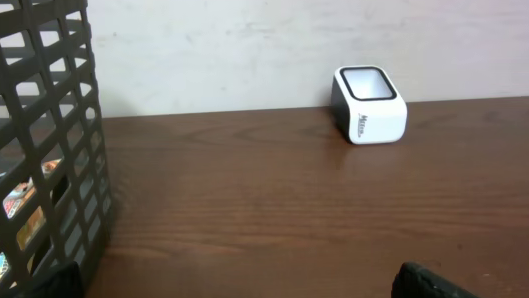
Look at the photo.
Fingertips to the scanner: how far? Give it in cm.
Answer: 43.4
